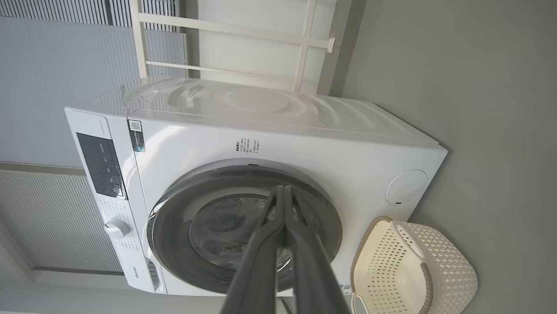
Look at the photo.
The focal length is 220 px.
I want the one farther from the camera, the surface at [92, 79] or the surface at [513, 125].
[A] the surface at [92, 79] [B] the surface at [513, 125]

A

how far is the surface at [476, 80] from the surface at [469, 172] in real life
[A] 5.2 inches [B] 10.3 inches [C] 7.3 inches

C

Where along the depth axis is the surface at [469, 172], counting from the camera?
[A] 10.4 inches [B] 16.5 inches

B

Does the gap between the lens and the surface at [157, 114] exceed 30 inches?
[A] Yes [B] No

B

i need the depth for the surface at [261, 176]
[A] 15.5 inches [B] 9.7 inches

A

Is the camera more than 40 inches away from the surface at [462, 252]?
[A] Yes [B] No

B

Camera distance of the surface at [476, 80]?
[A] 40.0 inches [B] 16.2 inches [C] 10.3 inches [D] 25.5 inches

B

